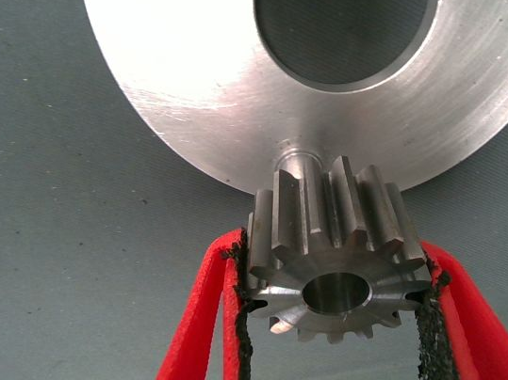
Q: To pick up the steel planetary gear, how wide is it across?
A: 1.5 inches
